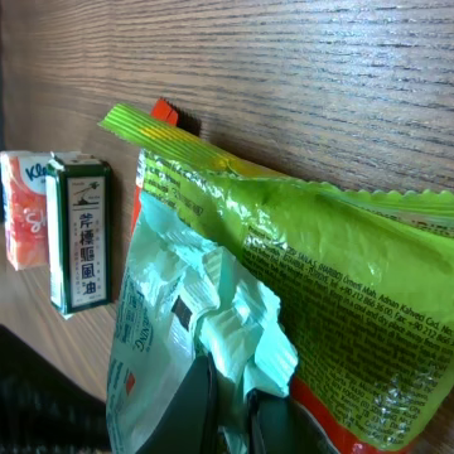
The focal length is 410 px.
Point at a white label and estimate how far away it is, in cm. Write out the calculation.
Location: (87, 196)
Edge pixels: (85, 178), (88, 303)
Span in pixels = √((88 − 85)² + (303 − 178)²) = 125 px
Physical span ≈ 8.1 cm
Distance = focal length × physical span ÷ span in pixels = 410 × 8.1 ÷ 125 = 26.6 cm
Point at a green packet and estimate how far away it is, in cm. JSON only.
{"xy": [397, 270], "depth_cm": 9.0}
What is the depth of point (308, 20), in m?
0.128
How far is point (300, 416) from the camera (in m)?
0.065
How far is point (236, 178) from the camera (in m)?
0.118
